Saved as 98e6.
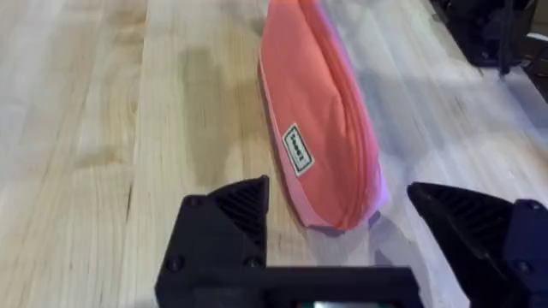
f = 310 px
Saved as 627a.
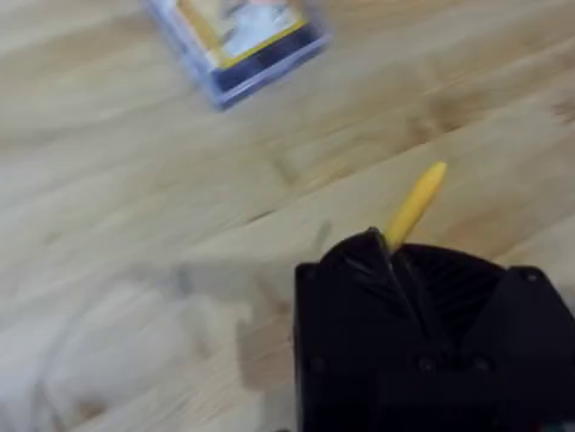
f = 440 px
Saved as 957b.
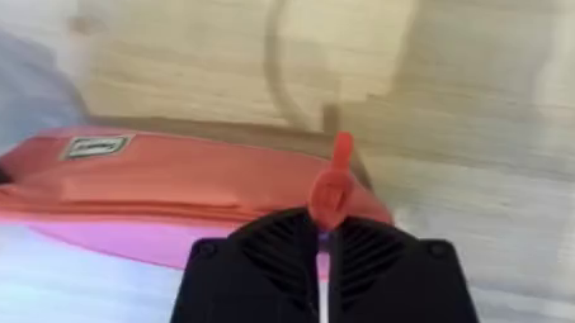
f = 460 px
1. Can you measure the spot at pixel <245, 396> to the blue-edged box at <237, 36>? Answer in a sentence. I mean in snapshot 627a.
In the real scene, the spot at pixel <245, 396> and the blue-edged box at <237, 36> are separated by 31.6 centimeters, point to point.
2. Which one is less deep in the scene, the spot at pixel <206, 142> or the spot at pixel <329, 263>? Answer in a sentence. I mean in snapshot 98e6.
Of the spot at pixel <206, 142> and the spot at pixel <329, 263>, the shallower in depth is the spot at pixel <329, 263>.
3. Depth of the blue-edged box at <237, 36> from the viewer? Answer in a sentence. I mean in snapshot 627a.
Along the camera's viewing axis, the blue-edged box at <237, 36> is 39.8 centimeters out.
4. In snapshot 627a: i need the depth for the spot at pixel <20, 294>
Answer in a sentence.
Measured from the camera, the spot at pixel <20, 294> is 35.4 centimeters away.
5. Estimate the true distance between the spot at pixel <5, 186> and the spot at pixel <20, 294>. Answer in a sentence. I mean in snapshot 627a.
The distance of the spot at pixel <5, 186> from the spot at pixel <20, 294> is about 9.3 centimeters.
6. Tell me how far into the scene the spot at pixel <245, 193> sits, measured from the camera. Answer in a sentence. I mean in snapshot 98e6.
Relative to the camera, the spot at pixel <245, 193> sits at a depth of 16.2 centimeters.
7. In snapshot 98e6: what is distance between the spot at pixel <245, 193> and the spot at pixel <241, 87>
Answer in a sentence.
In the real scene, the spot at pixel <245, 193> and the spot at pixel <241, 87> are separated by 17.6 centimeters, point to point.
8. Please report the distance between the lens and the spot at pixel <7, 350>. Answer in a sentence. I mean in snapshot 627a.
In camera coordinates, the spot at pixel <7, 350> has a depth of 34.3 centimeters.
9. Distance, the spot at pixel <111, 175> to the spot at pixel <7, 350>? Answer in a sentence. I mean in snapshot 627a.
distance from the spot at pixel <111, 175> to the spot at pixel <7, 350> is roughly 16.2 centimeters
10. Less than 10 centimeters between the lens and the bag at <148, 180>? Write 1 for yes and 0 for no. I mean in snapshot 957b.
0
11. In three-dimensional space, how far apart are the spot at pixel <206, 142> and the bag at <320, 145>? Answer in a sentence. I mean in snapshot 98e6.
Between the spot at pixel <206, 142> and the bag at <320, 145>, the distance is 10.9 centimeters.
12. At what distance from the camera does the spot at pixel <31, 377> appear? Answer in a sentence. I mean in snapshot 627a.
Along the camera's viewing axis, the spot at pixel <31, 377> is 34.2 centimeters out.
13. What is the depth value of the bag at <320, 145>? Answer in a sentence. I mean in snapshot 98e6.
The estimated depth of the bag at <320, 145> from the camera is 22.0 centimeters.
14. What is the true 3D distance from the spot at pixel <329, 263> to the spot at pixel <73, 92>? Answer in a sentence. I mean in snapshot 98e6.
The distance of the spot at pixel <329, 263> from the spot at pixel <73, 92> is about 27.3 centimeters.
